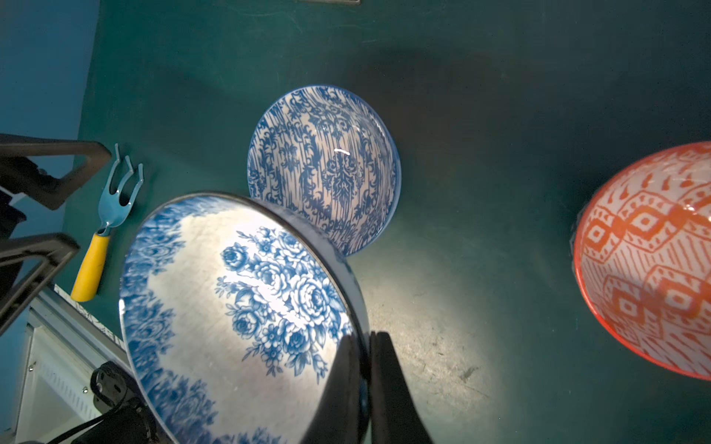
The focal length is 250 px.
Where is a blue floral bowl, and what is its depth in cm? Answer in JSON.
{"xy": [322, 159], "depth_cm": 21.1}
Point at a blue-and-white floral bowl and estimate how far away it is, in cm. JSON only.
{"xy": [238, 312], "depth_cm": 14.3}
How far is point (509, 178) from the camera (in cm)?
20.7
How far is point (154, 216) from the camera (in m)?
0.116
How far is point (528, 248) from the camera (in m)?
0.204
